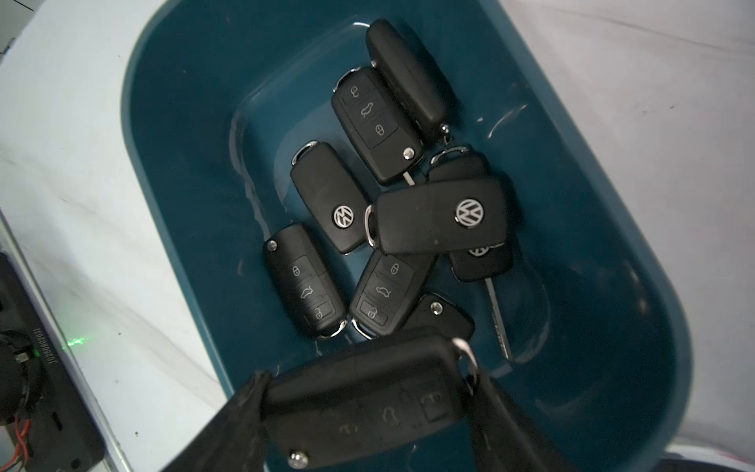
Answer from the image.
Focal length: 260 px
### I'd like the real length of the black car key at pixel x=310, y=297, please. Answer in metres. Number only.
0.065

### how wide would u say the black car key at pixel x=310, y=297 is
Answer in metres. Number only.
0.032

